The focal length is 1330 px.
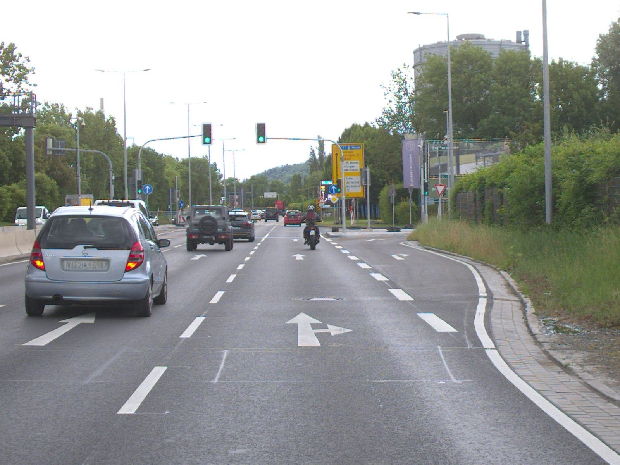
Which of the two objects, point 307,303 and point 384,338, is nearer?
point 384,338

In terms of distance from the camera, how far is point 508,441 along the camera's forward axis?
874 cm

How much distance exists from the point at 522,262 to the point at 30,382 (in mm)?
22696

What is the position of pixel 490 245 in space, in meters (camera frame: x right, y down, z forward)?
(5.70, 0.40, 41.79)

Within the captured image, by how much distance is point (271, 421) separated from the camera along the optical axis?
9.66 metres

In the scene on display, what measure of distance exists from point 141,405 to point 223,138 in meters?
69.8

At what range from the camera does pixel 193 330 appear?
55.4 feet

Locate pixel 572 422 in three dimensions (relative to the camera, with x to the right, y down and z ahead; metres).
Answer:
(1.91, 1.37, 9.64)

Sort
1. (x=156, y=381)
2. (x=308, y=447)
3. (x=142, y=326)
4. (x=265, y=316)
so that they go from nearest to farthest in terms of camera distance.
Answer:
(x=308, y=447)
(x=156, y=381)
(x=142, y=326)
(x=265, y=316)

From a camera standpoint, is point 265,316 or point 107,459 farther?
point 265,316

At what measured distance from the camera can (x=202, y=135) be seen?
262 feet

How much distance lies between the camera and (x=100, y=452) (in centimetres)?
845

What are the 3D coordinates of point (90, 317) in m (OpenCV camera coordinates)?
(-3.09, 1.19, 18.71)

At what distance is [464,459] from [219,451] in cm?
156

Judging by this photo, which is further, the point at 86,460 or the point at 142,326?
the point at 142,326

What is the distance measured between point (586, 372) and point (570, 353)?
1.77m

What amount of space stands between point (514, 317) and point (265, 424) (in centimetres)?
1049

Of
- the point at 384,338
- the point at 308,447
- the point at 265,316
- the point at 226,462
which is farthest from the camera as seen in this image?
the point at 265,316

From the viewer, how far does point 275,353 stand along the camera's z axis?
14.4 metres

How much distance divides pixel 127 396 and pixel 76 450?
2591 mm

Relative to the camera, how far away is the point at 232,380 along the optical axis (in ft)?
39.5

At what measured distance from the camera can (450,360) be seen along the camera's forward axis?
13964mm

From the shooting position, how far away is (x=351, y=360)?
1365 centimetres
